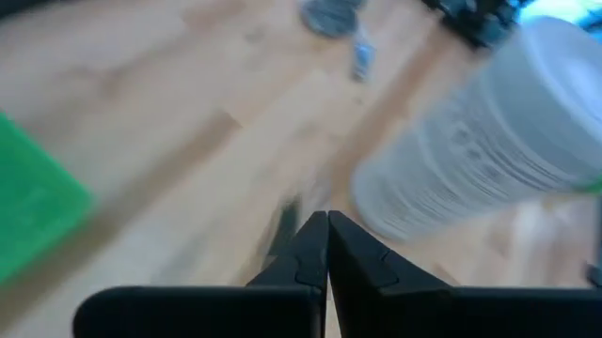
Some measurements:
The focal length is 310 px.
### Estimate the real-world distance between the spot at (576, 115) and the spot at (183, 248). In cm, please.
28.4 cm

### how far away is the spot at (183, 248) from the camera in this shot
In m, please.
0.262 m

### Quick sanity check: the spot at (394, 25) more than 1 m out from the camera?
No

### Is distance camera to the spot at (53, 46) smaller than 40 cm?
Yes

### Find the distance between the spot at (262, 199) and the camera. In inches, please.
12.0 in

